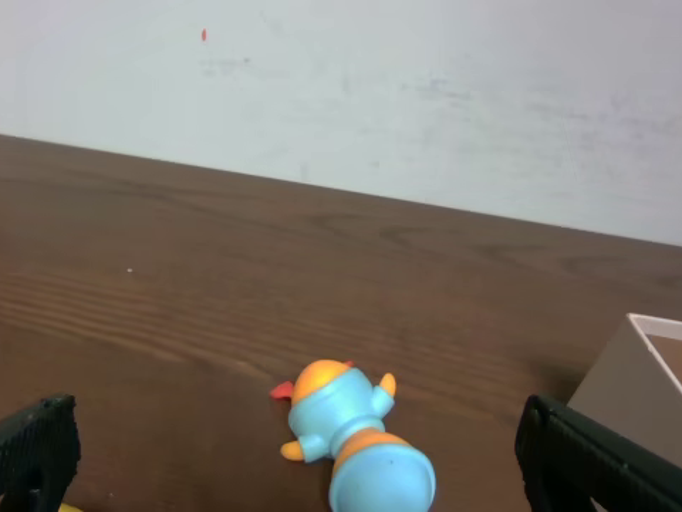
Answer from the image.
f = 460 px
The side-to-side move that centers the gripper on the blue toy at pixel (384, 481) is 44 mm to the right.
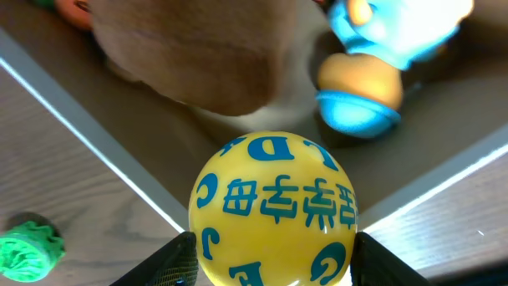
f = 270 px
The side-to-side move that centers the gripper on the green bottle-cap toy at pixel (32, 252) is 206 mm to the left.
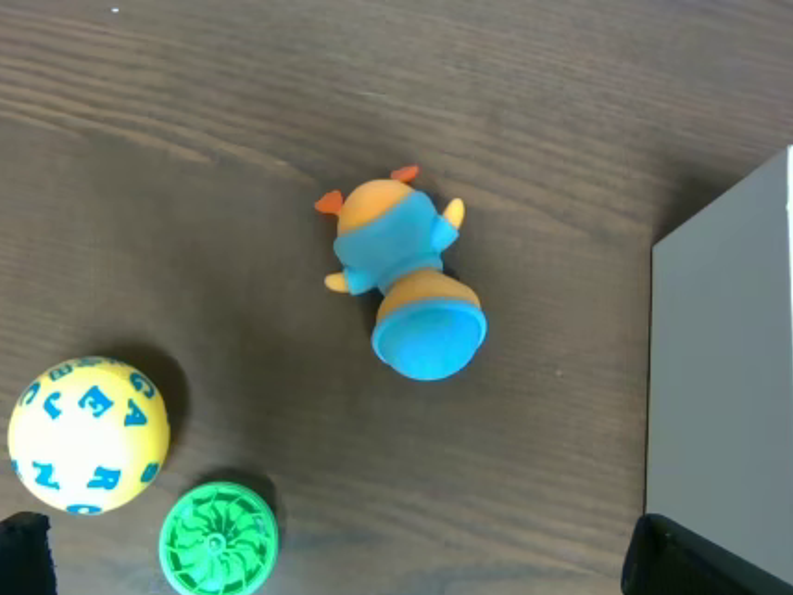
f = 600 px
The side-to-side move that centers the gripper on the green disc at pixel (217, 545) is 48 mm to the left.
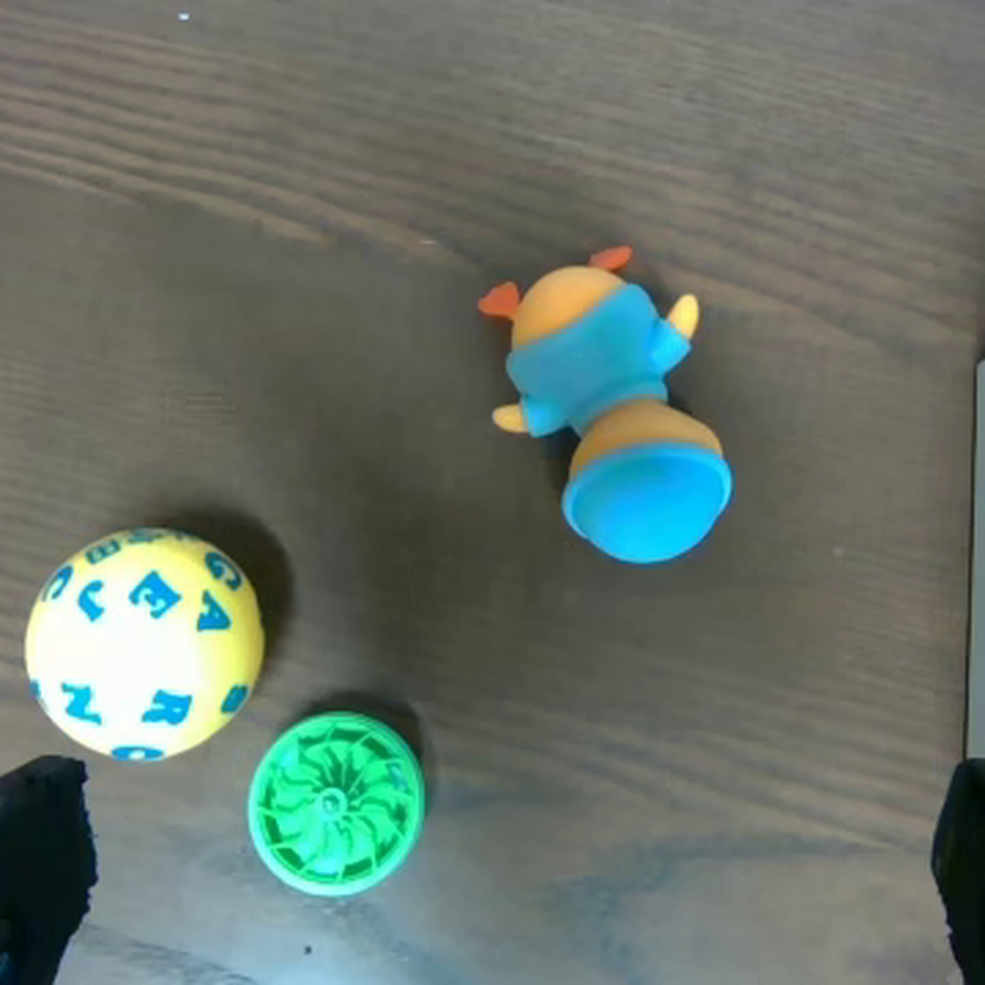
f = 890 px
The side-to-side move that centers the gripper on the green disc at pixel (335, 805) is 48 mm to the left.
